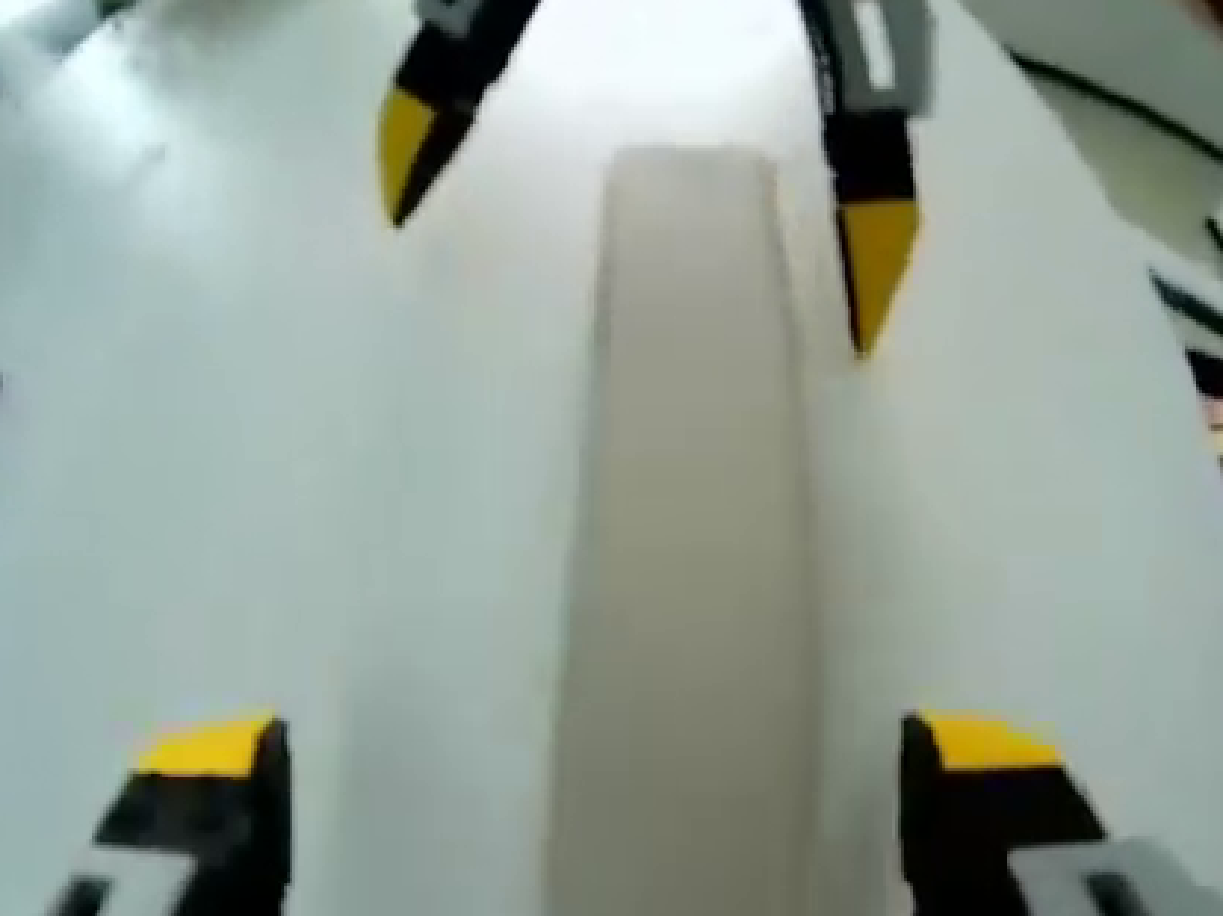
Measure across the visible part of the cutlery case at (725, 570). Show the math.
Actual span ≈ 6.3 cm
Endpoints: (572, 558), (814, 578)
Span in the image = √((814 − 572)² + (578 − 558)²) = 243 px
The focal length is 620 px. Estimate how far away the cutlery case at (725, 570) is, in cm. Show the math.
Depth = focal length × actual span ÷ span in the image = 620 × 6.3 ÷ 243 = 16.1 cm
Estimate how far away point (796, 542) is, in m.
0.15
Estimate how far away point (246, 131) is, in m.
0.29
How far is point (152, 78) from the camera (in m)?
0.38
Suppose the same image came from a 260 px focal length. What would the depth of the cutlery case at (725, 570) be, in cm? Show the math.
Depth = focal length × actual span ÷ span in the image = 260 × 6.3 ÷ 243 = 6.7 cm
